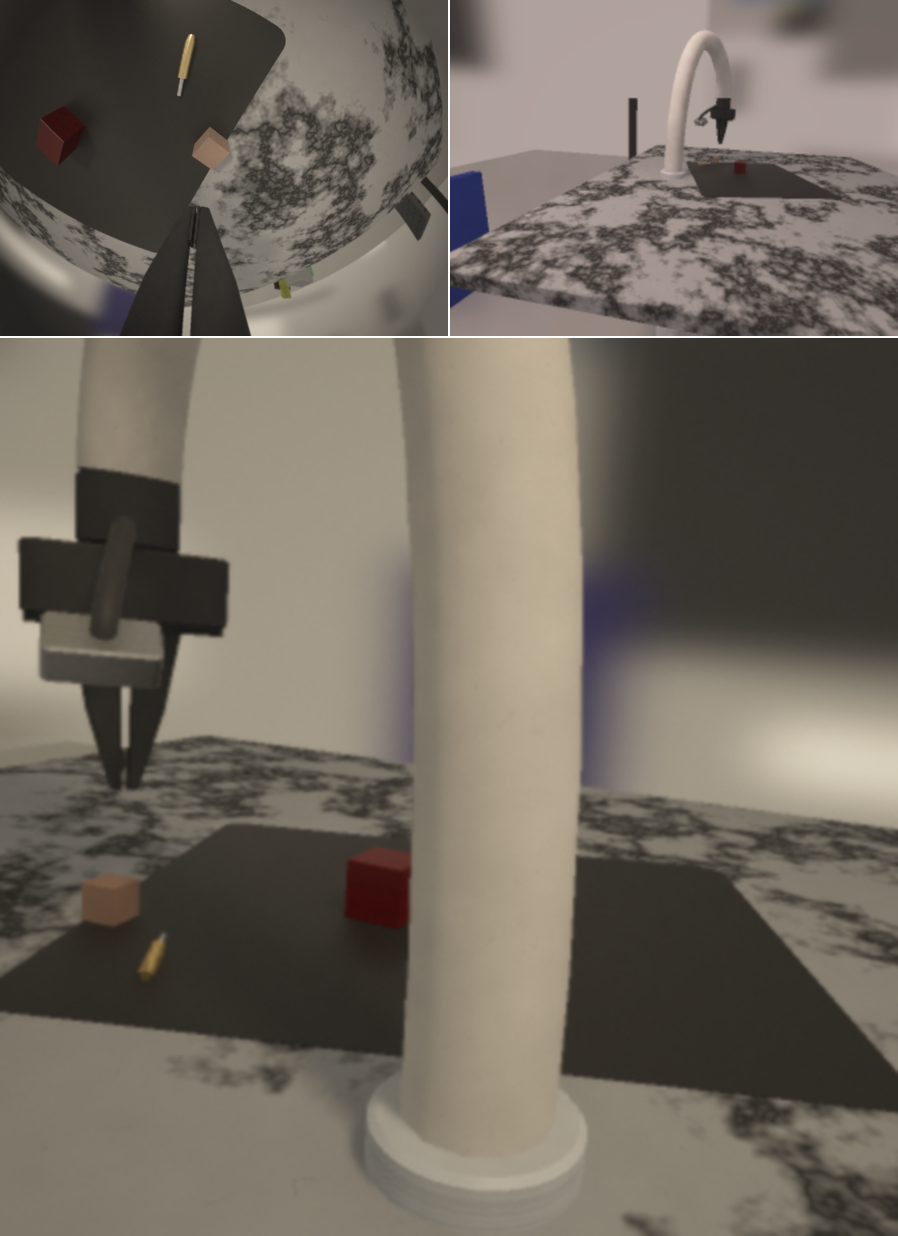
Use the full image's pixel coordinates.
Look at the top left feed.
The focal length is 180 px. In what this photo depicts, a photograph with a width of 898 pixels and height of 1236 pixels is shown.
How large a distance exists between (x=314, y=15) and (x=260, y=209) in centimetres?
25.6

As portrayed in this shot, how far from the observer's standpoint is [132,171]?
0.208 m

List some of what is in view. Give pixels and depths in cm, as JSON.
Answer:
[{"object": "block", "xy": [211, 148], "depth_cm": 16.6}, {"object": "plug", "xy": [185, 61], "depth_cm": 13.4}, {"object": "cube", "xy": [59, 135], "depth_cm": 12.9}]

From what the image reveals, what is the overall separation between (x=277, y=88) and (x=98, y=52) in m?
0.189

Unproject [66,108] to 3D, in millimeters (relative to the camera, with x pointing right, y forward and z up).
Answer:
(-195, 150, 74)

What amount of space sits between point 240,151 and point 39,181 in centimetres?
38.2

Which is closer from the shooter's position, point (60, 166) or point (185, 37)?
point (185, 37)

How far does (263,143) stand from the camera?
0.636 feet

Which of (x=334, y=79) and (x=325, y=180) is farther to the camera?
(x=325, y=180)

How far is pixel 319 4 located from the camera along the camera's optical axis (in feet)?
0.342

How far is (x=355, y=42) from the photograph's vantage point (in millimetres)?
122

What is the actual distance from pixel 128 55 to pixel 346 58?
0.737ft

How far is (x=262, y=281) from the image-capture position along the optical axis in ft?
1.472

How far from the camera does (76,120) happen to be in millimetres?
158

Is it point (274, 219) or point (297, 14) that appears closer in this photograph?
point (297, 14)

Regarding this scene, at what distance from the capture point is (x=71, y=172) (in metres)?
0.205

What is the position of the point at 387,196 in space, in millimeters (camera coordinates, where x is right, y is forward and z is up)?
(356, 269, -63)

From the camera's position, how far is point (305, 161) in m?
0.209
